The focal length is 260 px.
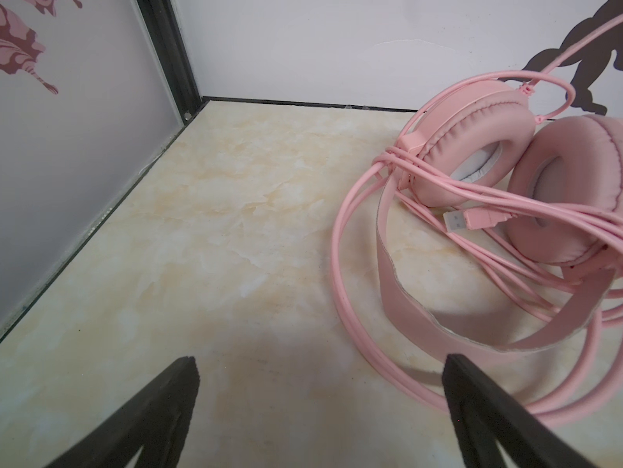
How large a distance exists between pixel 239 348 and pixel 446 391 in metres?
0.128

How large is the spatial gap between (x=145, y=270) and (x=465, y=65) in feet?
1.497

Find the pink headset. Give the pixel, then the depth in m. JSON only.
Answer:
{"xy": [526, 182], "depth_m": 0.197}

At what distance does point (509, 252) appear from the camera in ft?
0.706

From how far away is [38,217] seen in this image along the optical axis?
25.7 cm

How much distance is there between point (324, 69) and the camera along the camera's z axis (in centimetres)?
38.6

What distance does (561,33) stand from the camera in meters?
0.322

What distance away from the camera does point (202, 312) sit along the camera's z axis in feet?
0.632

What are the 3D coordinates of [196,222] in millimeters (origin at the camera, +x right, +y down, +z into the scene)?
(-107, -11, 247)

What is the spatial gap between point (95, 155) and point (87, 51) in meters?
0.102

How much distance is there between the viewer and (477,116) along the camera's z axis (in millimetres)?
174

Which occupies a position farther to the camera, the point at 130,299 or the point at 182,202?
the point at 182,202

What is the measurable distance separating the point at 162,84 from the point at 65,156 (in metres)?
0.177

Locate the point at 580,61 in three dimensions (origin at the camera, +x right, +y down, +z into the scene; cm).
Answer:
(36.7, -22.0, 33.7)

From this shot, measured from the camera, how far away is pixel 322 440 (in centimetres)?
14.7

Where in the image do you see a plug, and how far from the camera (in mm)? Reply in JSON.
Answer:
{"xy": [462, 220], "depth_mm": 193}

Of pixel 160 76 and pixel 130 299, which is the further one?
pixel 160 76

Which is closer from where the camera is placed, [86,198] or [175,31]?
[86,198]

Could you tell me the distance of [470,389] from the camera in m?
0.079
